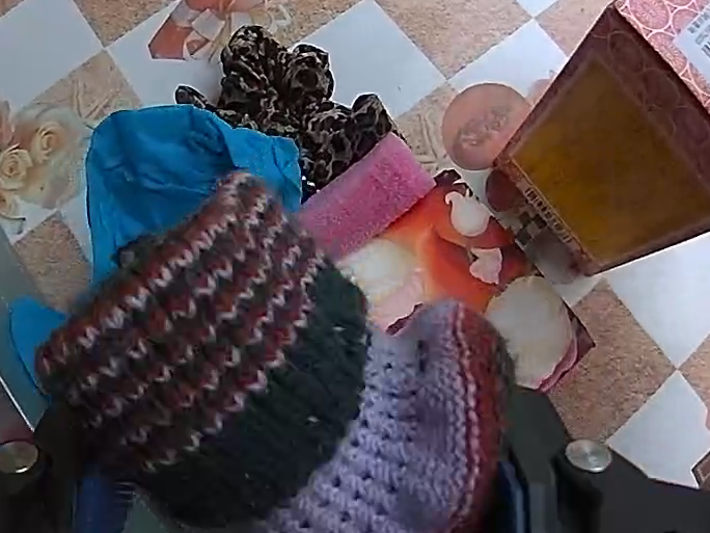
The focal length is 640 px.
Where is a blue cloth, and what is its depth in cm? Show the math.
Location: (157, 164)
Endpoints: (87, 203), (273, 137)
Apparent span = √((273 - 87)² + (203 - 137)²) = 197 px
True span ≈ 7.6 cm
Depth = focal length × true span / apparent span = 640 × 7.6 / 197 = 24.7 cm
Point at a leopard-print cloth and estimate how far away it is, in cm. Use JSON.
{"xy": [277, 89], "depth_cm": 30.2}
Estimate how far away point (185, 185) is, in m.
0.24
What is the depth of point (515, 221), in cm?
29.8
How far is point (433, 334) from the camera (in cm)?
9.0
